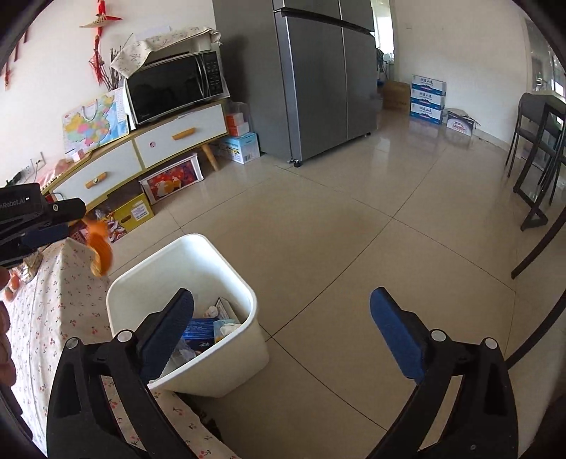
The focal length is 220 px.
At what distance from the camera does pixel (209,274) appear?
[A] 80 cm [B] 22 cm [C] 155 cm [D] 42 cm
[D] 42 cm
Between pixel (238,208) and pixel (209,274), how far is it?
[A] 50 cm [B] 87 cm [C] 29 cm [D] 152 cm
[A] 50 cm
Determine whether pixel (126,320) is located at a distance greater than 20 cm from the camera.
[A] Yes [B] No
[A] Yes
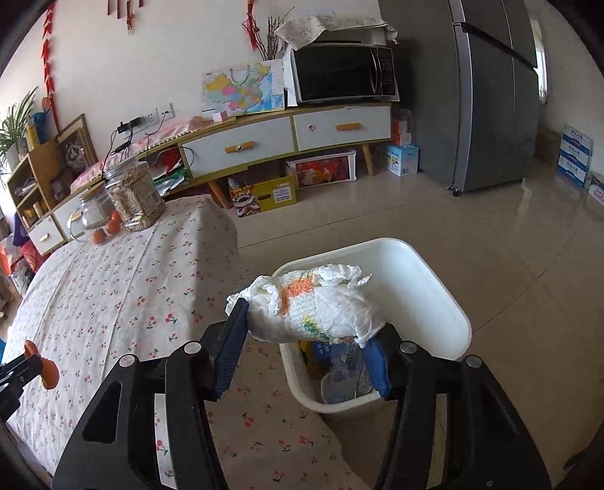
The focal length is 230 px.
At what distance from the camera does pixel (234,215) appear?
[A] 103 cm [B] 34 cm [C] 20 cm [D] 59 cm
[A] 103 cm
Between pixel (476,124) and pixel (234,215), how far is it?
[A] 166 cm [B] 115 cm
[B] 115 cm
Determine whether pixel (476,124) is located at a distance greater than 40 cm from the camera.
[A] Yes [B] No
[A] Yes
